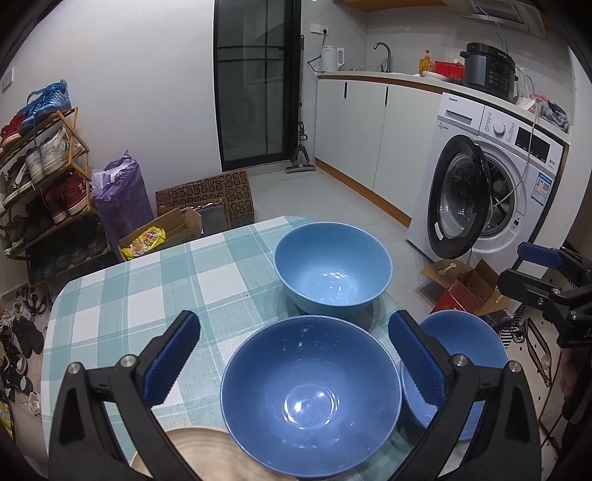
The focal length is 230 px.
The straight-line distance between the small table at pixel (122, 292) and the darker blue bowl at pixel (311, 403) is 38.7 cm.
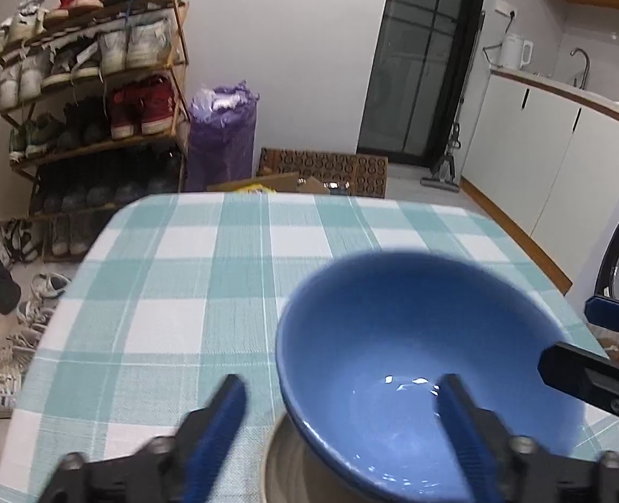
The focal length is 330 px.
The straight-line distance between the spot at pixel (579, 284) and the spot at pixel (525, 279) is 91.2 cm.
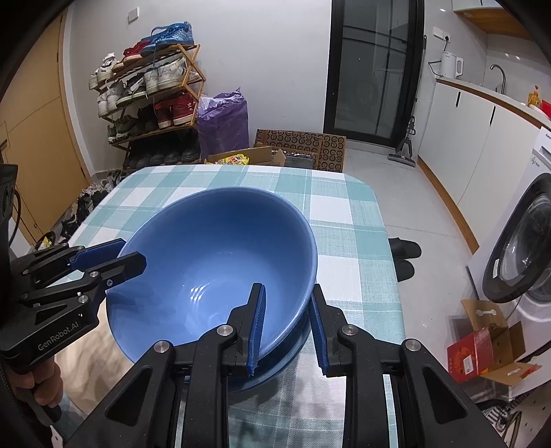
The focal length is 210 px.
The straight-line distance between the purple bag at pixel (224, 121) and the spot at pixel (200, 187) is 54.1 cm.
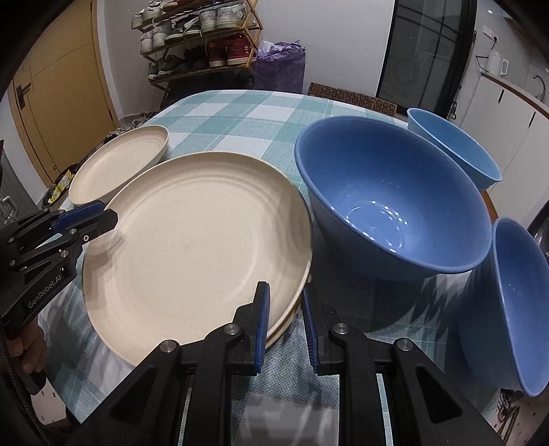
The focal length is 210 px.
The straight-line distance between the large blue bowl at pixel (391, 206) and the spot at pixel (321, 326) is 16.9 cm.
